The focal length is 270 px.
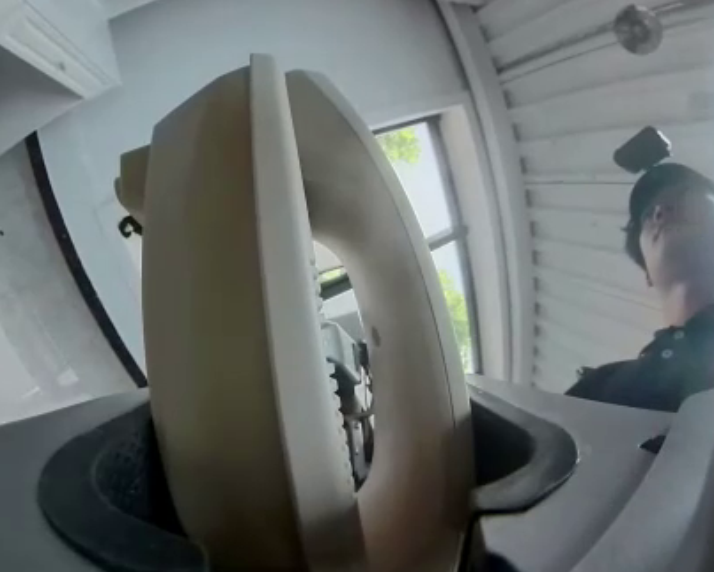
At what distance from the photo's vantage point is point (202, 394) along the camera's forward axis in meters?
0.056

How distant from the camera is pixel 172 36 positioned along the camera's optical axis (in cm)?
76.0

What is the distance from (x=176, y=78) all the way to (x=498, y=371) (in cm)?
324.5

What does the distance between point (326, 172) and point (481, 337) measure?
274.5 cm

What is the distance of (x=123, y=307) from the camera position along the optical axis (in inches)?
42.80

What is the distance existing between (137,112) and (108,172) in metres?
0.327

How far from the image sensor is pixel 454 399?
7.2cm

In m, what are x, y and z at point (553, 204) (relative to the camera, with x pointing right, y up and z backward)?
(1.384, 0.517, -1.641)

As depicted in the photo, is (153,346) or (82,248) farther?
(82,248)

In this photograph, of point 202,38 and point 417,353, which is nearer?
point 417,353

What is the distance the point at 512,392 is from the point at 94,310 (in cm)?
168.4

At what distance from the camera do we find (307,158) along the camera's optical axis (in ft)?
0.238

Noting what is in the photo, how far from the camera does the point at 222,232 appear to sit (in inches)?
2.33

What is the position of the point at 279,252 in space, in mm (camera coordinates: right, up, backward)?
(-17, 7, -58)

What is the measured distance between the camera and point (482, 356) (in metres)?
2.584

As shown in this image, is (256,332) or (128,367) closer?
(256,332)

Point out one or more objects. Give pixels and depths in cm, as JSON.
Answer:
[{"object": "telephone", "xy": [271, 347], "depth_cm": 5.5}]

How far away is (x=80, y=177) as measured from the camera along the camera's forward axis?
0.811 m
